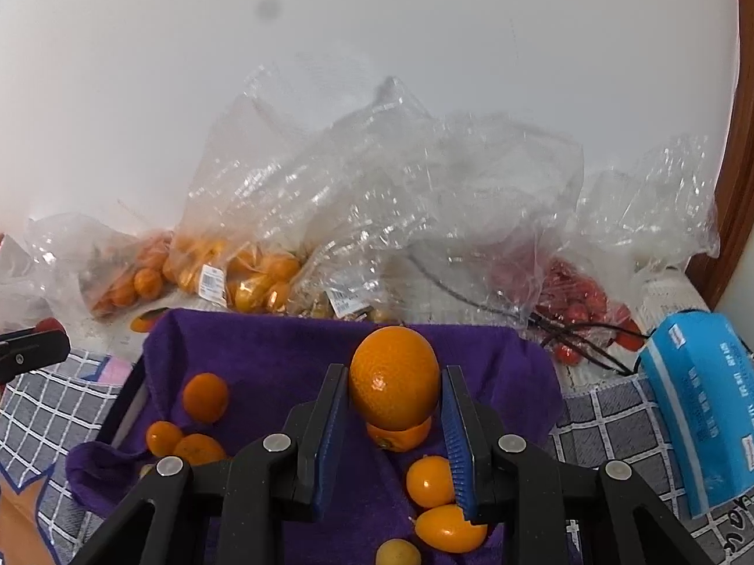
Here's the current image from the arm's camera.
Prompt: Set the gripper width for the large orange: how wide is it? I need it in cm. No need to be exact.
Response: ~3 cm.

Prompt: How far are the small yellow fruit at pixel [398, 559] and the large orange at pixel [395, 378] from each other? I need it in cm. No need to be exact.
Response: ~13 cm.

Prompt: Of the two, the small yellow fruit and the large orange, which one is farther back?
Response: The small yellow fruit.

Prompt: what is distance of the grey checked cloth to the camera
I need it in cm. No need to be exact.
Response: ~22 cm.

